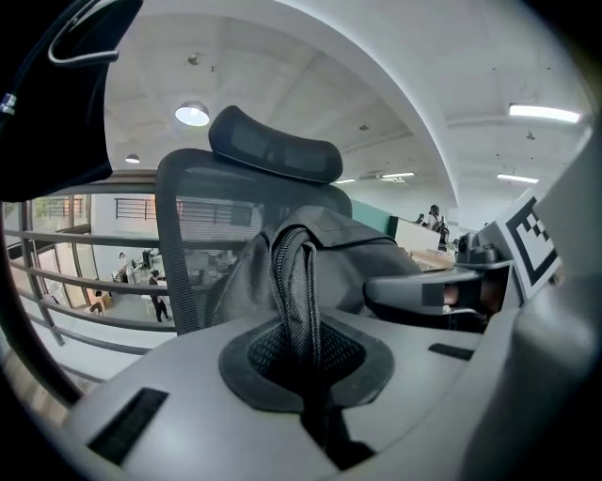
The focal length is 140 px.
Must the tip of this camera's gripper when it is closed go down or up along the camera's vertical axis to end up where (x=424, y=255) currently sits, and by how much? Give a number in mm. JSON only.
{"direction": "down", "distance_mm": 72}

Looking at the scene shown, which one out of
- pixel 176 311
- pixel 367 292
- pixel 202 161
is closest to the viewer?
pixel 367 292

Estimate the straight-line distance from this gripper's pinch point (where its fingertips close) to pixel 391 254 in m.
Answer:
0.107

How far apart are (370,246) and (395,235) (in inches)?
32.81

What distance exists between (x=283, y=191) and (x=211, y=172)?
6.83 inches

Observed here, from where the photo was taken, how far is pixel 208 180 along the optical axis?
0.814ft

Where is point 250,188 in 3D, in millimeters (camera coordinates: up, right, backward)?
(114, -110, -301)

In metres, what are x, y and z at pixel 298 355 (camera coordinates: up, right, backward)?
(-0.077, 0.000, -0.077)

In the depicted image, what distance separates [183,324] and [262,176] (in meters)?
0.366

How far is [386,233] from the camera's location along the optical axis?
821 mm

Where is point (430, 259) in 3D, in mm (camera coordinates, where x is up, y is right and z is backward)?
(-157, 965, -818)

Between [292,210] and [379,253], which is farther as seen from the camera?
[292,210]

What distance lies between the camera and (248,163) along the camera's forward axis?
0.960 ft

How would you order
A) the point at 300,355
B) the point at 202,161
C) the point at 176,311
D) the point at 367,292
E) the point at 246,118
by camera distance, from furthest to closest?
the point at 246,118 > the point at 202,161 > the point at 176,311 > the point at 367,292 > the point at 300,355

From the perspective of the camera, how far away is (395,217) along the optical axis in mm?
784

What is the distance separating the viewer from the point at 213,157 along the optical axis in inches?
9.86

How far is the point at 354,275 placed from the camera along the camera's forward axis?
13.6cm

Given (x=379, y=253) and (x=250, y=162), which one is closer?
(x=379, y=253)

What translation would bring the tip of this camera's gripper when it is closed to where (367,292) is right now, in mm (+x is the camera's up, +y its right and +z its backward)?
(1, 57, -14)

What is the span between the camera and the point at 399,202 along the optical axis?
4.902 meters

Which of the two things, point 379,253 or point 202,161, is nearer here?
point 379,253

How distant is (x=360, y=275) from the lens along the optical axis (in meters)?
0.136

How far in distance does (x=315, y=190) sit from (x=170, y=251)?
1.247 feet

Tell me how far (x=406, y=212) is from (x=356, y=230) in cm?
634.1

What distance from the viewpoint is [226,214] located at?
27.2 centimetres

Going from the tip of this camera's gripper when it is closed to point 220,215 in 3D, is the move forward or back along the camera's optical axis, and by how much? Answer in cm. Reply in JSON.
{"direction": "forward", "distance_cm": 15.6}

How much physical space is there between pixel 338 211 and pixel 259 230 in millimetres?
253
